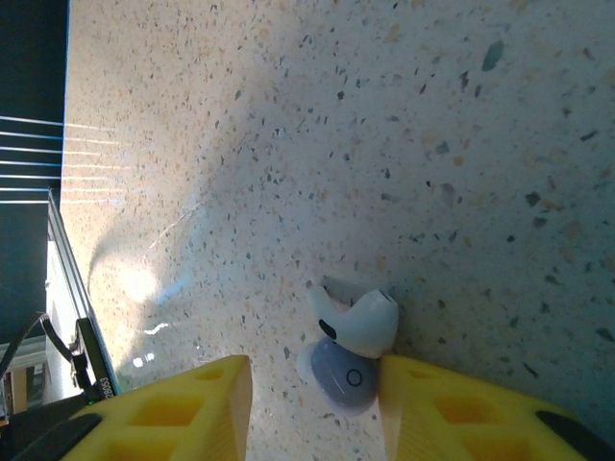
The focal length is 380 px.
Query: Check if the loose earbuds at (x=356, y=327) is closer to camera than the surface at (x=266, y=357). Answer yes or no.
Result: yes
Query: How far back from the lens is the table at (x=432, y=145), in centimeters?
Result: Its depth is about 9 centimeters.
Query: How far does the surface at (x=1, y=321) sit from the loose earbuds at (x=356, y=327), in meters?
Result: It comes to 0.66 meters.
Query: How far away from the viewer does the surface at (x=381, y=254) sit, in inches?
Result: 4 inches, roughly.
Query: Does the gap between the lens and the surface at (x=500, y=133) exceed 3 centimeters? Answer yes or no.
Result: yes
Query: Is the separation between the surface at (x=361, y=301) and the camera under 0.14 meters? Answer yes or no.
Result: yes
